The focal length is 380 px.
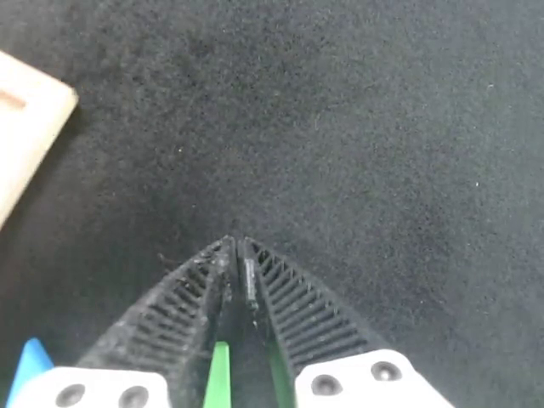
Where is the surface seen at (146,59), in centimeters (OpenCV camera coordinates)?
(-4.6, -5.3, 14.8)

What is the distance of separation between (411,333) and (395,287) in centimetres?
1.9

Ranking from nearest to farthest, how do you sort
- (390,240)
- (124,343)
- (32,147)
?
(124,343), (32,147), (390,240)

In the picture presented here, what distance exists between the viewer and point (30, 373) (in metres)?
0.117

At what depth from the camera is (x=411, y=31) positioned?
18.1 cm

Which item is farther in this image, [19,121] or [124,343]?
[19,121]

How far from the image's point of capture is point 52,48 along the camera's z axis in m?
0.139

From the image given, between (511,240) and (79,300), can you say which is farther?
(511,240)

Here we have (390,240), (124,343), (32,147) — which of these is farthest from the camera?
(390,240)

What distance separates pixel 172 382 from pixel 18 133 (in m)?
0.101

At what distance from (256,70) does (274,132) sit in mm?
27

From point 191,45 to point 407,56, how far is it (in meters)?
0.098

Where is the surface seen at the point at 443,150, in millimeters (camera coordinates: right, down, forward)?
(80, -22, 176)

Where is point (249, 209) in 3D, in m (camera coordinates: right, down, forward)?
(-0.007, 0.004, 0.149)

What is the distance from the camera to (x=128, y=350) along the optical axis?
0.084 m

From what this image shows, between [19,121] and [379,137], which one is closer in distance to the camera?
[19,121]

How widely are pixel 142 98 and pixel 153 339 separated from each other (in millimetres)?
93

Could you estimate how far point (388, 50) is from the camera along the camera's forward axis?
176 mm

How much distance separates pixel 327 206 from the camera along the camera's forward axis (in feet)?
0.517

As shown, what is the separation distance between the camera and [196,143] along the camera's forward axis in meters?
0.148

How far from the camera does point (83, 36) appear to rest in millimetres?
143

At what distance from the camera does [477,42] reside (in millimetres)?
190
